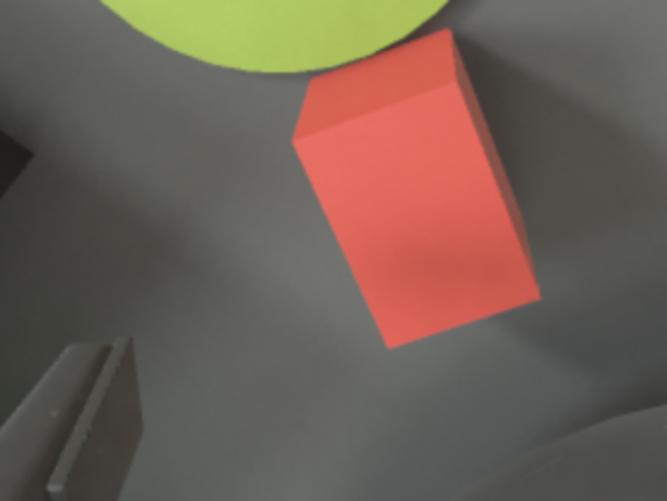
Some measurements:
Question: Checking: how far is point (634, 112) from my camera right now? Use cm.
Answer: 18.6 cm

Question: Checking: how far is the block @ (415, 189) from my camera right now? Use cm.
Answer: 16.2 cm

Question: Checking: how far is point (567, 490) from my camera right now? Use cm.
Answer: 21.2 cm

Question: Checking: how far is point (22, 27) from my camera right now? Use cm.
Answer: 18.7 cm

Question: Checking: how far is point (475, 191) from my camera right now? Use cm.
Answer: 16.1 cm

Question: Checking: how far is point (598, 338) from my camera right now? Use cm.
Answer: 21.0 cm

